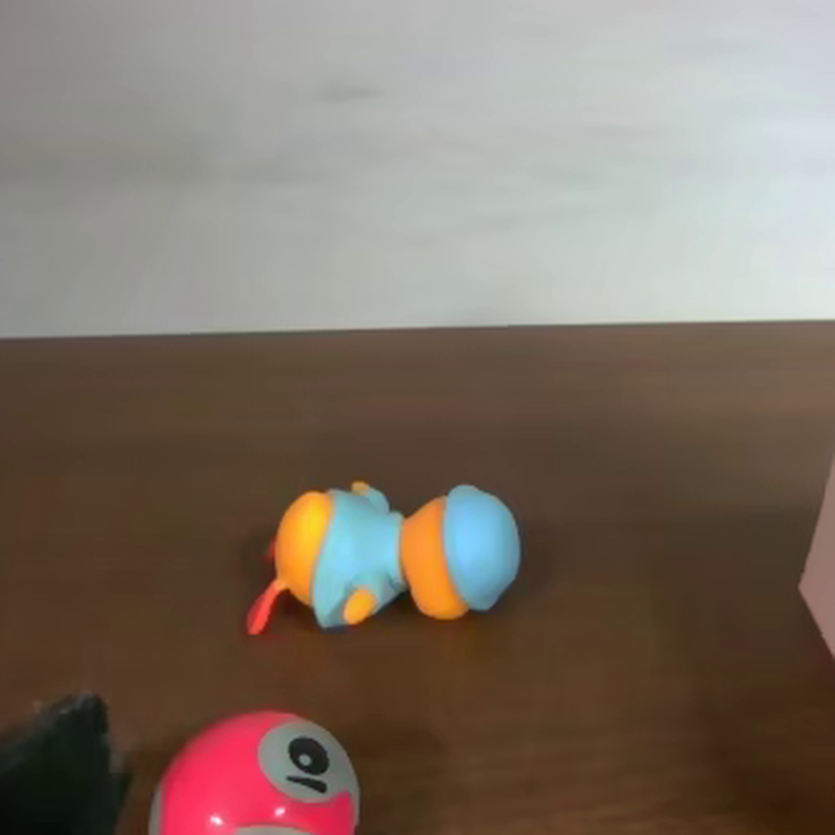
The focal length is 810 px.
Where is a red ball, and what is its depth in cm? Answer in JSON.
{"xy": [253, 799], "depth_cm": 21.3}
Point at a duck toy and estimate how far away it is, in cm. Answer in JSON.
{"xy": [395, 551], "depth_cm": 34.2}
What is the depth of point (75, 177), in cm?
54.6
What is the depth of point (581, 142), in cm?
56.9
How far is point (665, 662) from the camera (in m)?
0.33
